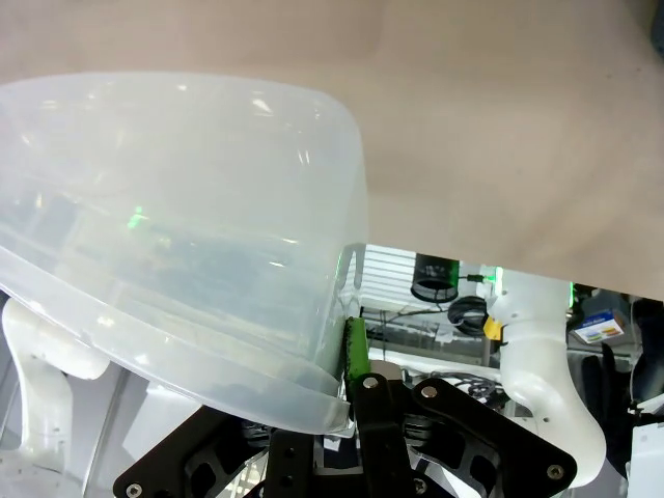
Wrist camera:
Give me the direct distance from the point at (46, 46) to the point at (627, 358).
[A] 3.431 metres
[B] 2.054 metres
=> [A] 3.431 metres
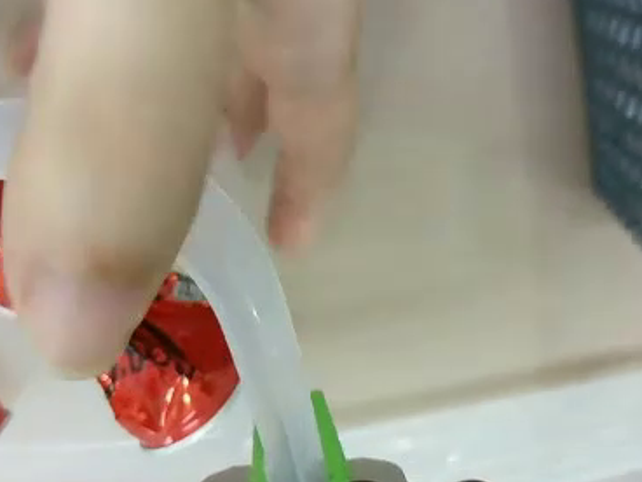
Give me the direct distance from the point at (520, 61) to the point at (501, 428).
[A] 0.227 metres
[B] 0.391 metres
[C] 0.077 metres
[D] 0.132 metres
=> [A] 0.227 metres
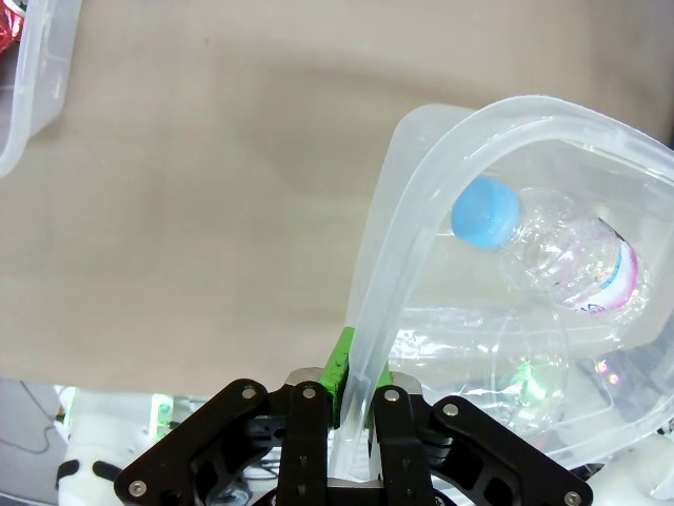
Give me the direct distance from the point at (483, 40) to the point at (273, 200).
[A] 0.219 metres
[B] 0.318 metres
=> [A] 0.219 metres
